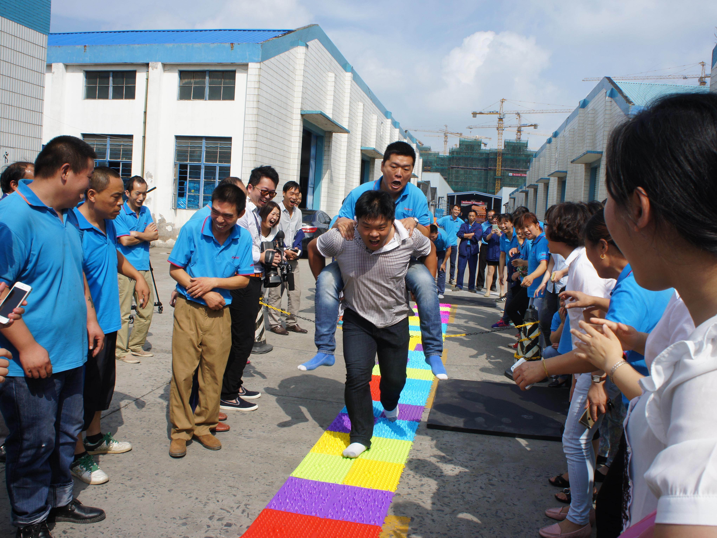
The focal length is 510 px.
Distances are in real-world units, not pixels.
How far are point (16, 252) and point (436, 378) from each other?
446 centimetres

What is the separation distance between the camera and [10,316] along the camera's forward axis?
79.7 inches

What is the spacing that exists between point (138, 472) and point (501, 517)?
2375 millimetres

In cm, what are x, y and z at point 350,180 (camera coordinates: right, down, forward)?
(-45, -481, 2783)

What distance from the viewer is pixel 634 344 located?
1.97 m

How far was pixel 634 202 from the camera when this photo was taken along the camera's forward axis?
0.99 meters

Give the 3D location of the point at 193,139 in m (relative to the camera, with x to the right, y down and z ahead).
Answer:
(-5.87, -4.60, 18.40)

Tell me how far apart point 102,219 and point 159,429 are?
1724 mm

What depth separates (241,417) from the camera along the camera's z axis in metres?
4.57

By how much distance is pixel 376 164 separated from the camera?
34.1m

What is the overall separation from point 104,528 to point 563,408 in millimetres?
3989

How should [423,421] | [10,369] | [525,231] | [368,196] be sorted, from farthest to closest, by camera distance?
[525,231] > [423,421] > [368,196] > [10,369]

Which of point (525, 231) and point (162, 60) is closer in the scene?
point (525, 231)

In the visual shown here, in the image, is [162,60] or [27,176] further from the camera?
[162,60]

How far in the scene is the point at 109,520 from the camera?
2909 millimetres

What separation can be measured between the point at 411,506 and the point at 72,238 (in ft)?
8.30

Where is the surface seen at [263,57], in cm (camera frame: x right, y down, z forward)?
(-319, -707, 1726)

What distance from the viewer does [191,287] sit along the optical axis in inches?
150

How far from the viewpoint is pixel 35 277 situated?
258 centimetres

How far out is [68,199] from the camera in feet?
9.16

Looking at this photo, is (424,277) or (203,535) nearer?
(203,535)

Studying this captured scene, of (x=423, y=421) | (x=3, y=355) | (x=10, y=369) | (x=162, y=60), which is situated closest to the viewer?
(x=3, y=355)

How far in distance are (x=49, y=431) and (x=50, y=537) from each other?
0.55 metres
